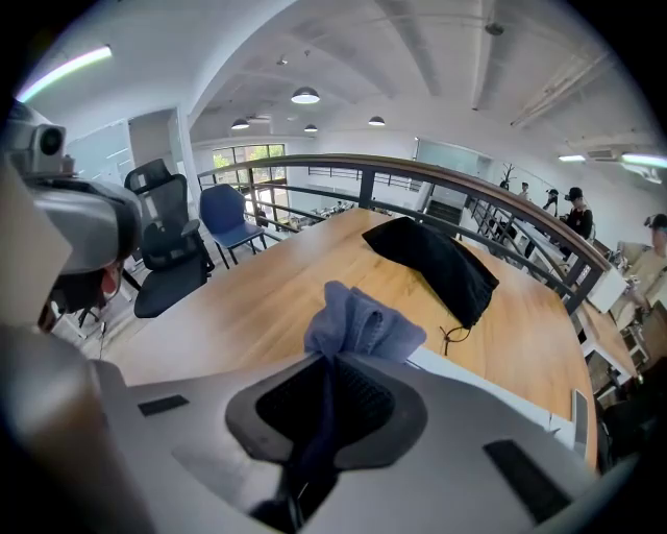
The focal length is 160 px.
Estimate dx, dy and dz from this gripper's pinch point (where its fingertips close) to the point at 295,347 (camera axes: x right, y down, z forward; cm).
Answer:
(-4.7, 5.2, 9.9)

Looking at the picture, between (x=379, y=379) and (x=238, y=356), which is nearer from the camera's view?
(x=379, y=379)

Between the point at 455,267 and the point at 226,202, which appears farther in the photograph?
the point at 226,202

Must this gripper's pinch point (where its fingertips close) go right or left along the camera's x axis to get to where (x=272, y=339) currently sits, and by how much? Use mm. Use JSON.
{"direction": "left", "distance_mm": 83}

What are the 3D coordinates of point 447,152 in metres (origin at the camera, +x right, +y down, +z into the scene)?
(3.496, -3.688, 3.502)

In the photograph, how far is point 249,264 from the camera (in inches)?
13.81

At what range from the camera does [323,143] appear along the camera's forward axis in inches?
202.14

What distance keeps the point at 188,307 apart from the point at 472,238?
98.9 centimetres

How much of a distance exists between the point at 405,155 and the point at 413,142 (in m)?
0.489

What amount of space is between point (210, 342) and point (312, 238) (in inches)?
14.03

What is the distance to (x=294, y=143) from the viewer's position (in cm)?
482.6

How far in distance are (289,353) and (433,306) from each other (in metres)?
0.264

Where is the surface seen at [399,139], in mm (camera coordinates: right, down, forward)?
(2079, -4215, 3869)

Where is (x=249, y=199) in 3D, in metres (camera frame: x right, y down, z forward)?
(-0.872, -0.758, 1.433)

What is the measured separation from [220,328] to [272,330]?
92mm

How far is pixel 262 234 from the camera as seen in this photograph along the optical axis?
1.267 meters

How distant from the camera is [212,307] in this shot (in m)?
0.249

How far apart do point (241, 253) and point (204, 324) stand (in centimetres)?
179.8

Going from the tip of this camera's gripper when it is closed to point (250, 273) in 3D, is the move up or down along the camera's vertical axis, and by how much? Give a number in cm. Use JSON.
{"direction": "up", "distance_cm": 5.1}

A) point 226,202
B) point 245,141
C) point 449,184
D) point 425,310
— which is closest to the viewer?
point 425,310

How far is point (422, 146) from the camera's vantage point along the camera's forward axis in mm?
3796

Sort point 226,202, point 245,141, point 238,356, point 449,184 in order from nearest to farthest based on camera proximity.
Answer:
point 238,356 < point 449,184 < point 226,202 < point 245,141

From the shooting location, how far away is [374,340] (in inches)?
4.35

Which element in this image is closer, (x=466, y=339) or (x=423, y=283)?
(x=466, y=339)

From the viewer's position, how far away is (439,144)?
3.483 meters

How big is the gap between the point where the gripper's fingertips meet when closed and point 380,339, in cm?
4.3

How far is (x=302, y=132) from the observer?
4.671 metres
